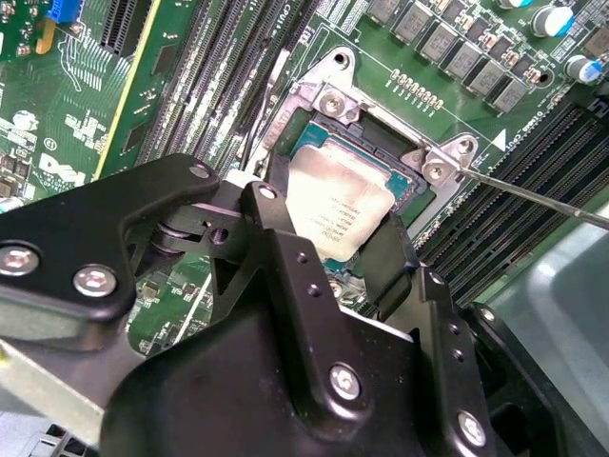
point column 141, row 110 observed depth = 0.125 metres
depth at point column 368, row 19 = 0.123 metres
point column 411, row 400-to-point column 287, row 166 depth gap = 0.062 metres
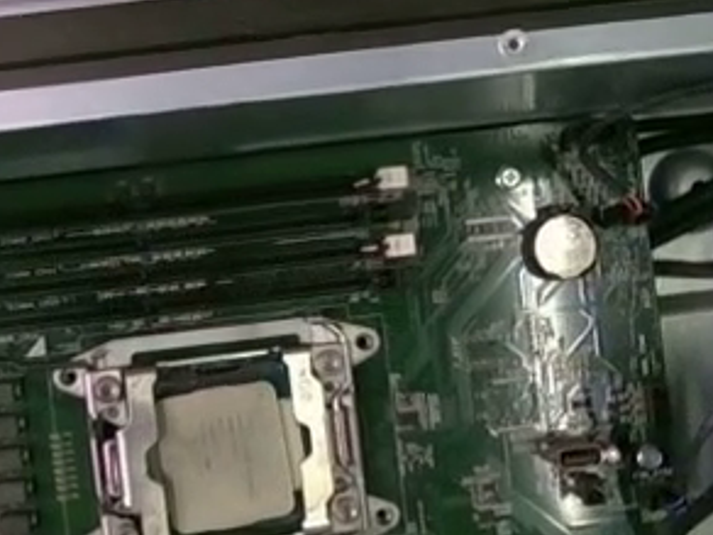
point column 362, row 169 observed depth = 0.311 metres
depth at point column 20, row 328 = 0.297 metres
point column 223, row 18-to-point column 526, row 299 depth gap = 0.163 metres
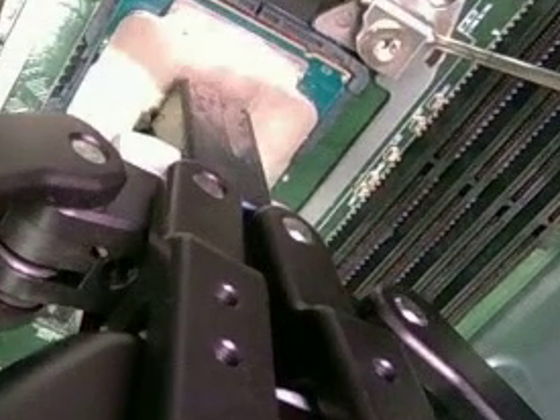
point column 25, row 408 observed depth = 0.072 metres
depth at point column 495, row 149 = 0.176 metres
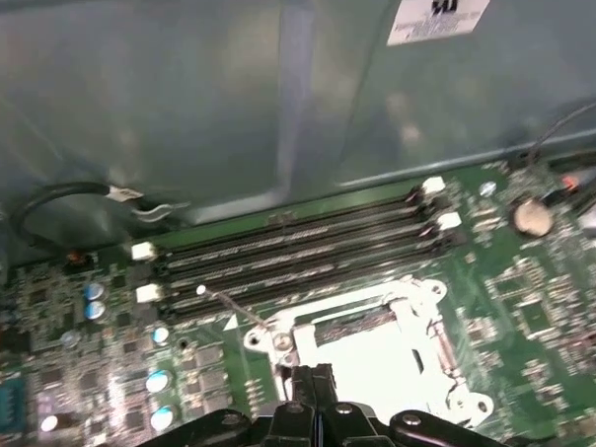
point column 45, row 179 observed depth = 0.138 metres
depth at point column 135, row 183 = 0.160 metres
